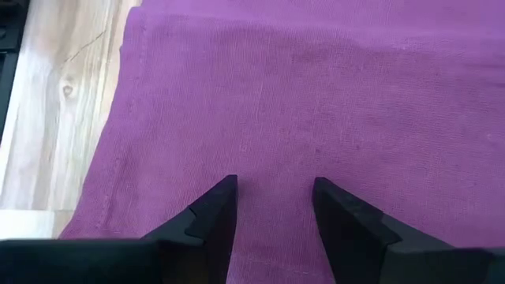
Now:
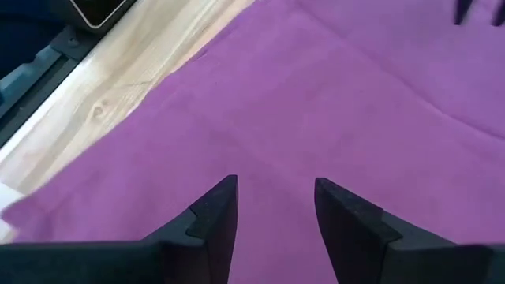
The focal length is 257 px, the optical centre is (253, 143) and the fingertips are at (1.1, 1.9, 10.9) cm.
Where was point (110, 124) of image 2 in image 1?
[88, 98]
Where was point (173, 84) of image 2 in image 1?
[140, 17]
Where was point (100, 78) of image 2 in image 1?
[50, 55]
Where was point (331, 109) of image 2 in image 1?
out of view
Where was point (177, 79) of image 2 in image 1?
[142, 12]
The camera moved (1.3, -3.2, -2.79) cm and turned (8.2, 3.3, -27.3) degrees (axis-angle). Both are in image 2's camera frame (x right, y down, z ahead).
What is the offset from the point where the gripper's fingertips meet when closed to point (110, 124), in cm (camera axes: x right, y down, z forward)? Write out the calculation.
Match in image 1: (88, 98)
Lens distortion: small
With the camera's turn undone = (88, 98) rotated by (-8.2, -3.3, 27.3) degrees = (104, 59)
Disparity in y = 59 - 124 = -65 px
Pixels from centre = 59 - 143 = -84 px
Depth = (focal length · move down - pixels from centre · move ahead) / disparity = (257 · (-3.2) - (-84) · (-2.79)) / (-65) = (-822.4 - 234.36) / (-65) = -1056.76 / (-65) = 16.3 cm
Right of the camera = (x - centre x) · depth / focal length = (110 - 253) · 16.3 / 257 = -9.1 cm
Down from the camera = (y - centre y) · depth / focal length = (124 - 143) · 16.3 / 257 = -1.2 cm
Offset = (right, down, depth) - fingertips = (-9.1, -1.2, 16.3) - (1.1, 1.9, 10.9) = (-10.2, -3.1, 5.4) cm
Between the fingers? no
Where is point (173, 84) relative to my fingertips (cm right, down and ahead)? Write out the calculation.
Match in image 1: (140, 17)
Lens distortion: small
With the camera's turn undone = (140, 17) rotated by (-8.2, -3.3, 27.3) degrees = (190, 19)
Disparity in y = 19 - 84 = -65 px
Pixels from centre = 19 - 143 = -124 px
Depth = (focal length · move down - pixels from centre · move ahead) / disparity = (257 · (-3.2) - (-124) · (-2.79)) / (-65) = (-822.4 - 345.96) / (-65) = -1168.36 / (-65) = 18.0 cm
Right of the camera = (x - centre x) · depth / focal length = (173 - 253) · 18.0 / 257 = -5.6 cm
Down from the camera = (y - centre y) · depth / focal length = (84 - 143) · 18.0 / 257 = -4.1 cm
Offset = (right, down, depth) - fingertips = (-5.6, -4.1, 18.0) - (1.1, 1.9, 10.9) = (-6.7, -6.0, 7.1) cm
Between the fingers? no
